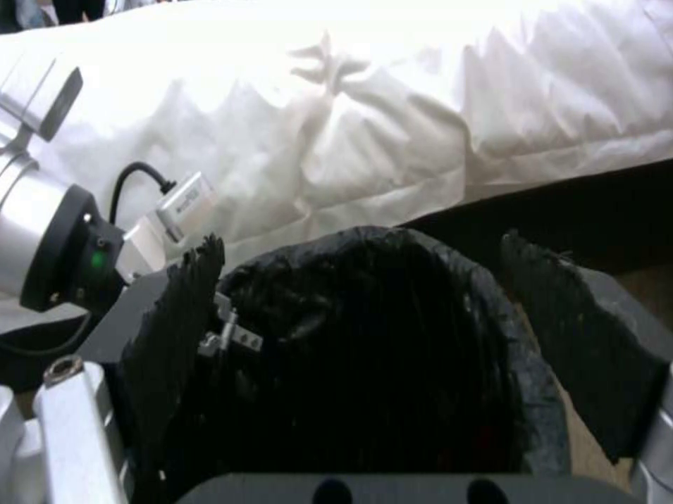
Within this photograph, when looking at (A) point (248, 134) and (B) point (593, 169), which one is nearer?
(A) point (248, 134)

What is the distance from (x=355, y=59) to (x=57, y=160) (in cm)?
34.8

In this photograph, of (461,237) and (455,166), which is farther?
(461,237)

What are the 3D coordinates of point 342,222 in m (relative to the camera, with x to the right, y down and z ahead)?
(0.007, -0.030, 0.463)

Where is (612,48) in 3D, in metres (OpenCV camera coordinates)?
(0.378, -0.210, 0.468)

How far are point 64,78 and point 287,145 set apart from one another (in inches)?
8.81

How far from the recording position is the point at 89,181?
0.382m

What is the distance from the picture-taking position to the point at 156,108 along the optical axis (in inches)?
15.17

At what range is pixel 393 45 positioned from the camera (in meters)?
0.426

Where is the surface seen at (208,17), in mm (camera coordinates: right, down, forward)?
(-159, -219, 424)

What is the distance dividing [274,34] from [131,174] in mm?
211

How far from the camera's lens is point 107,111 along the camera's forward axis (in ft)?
1.237

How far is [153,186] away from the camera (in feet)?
1.312

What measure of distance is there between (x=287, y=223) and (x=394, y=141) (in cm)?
15.7

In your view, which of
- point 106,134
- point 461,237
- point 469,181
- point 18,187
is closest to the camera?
point 18,187

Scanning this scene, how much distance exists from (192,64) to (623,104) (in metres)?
0.577

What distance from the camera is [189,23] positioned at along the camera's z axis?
0.417 m

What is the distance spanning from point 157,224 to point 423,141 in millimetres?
315

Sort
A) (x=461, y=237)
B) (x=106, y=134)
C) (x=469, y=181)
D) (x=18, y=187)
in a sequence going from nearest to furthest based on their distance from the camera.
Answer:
(x=18, y=187), (x=106, y=134), (x=469, y=181), (x=461, y=237)

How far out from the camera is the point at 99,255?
0.738 ft

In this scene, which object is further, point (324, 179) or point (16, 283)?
point (324, 179)

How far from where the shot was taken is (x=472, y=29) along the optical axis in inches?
17.27

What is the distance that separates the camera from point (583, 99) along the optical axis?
472 mm
